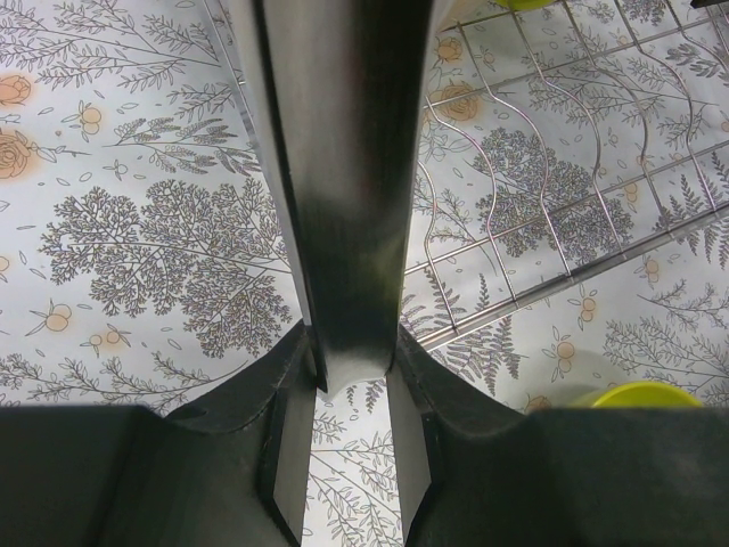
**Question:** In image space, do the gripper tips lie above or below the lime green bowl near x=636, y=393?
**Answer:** Above

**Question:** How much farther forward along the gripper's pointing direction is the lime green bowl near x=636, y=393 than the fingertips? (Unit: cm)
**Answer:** 3.0 centimetres

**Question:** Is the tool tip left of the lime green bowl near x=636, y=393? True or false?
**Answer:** True

